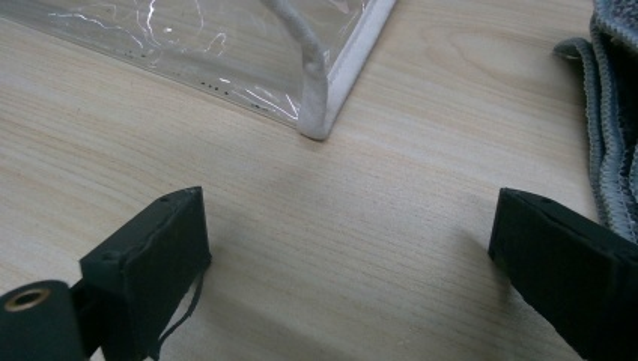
> How much distance separates the camera from the surface at x=167, y=279? Write numbers in words.
Seven centimetres
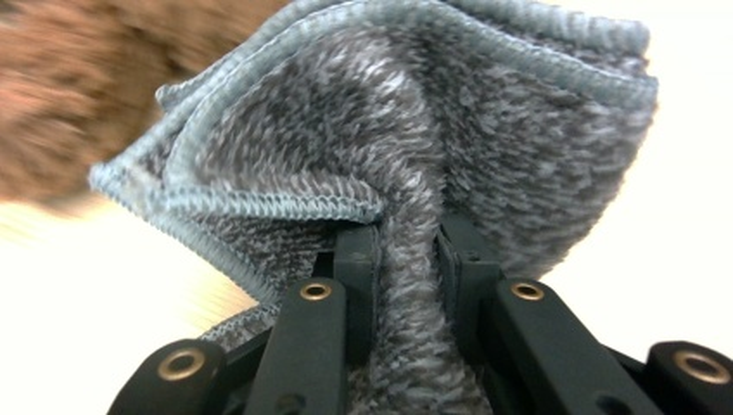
> How much distance separates the camera from the surface at x=682, y=327? Write numbers in words.
Fifteen centimetres
